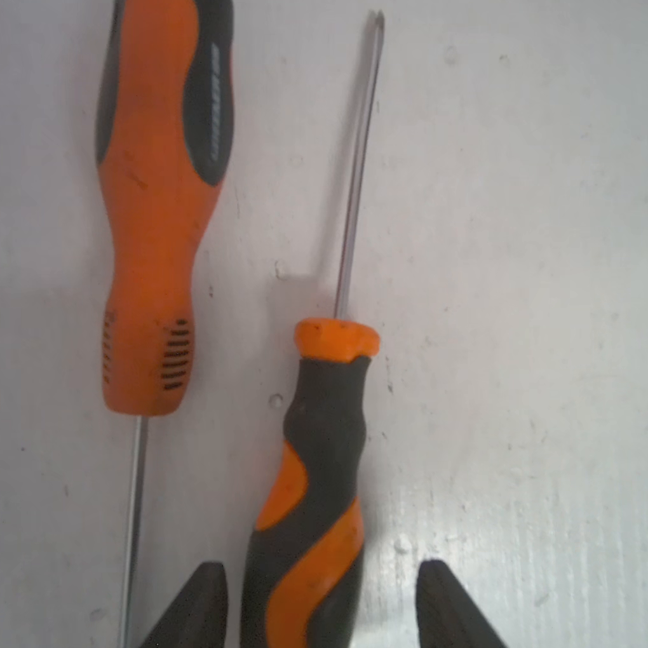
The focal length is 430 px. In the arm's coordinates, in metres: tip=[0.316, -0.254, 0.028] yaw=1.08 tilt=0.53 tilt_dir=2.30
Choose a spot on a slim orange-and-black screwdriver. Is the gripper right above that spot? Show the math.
Slim orange-and-black screwdriver: at (314, 502)
Where the gripper would land: (292, 563)
Gap right in the picture: about 0.004 m
Gap up in the picture: about 0.014 m
Picture right, in the arm's axes = (cos(yaw), sin(yaw)) = (cos(1.08), sin(1.08)) = (0.471, 0.882)
Picture up, in the arm's axes = (-sin(yaw), cos(yaw)) = (-0.882, 0.471)
Move = gap right * picture right + gap up * picture up = 0.004 * (0.471, 0.882) + 0.014 * (-0.882, 0.471) = (-0.010, 0.010) m
New position = tip + move = (0.316, -0.254) + (-0.010, 0.010) = (0.306, -0.244) m
Distance to move = sqrt((-0.010)^2 + 0.010^2) = 0.014 m
Lined up (within 0.02 m)? 0.014 < 0.02, so yes
